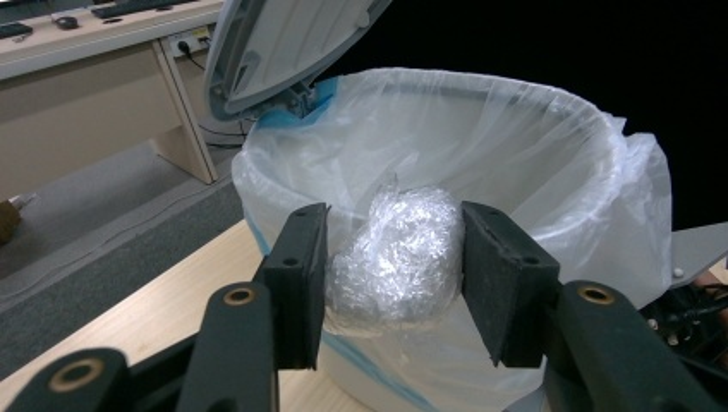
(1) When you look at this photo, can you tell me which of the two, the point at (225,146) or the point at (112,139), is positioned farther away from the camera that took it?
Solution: The point at (225,146).
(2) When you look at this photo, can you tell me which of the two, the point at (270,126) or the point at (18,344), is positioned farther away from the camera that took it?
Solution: The point at (18,344).
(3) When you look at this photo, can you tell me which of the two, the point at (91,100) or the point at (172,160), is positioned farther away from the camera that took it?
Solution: The point at (172,160).
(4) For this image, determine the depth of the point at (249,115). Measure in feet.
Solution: Approx. 0.8 feet.
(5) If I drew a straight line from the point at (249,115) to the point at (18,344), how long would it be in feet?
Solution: Approx. 4.8 feet.
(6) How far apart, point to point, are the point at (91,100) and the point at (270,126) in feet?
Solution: Approx. 4.6 feet.
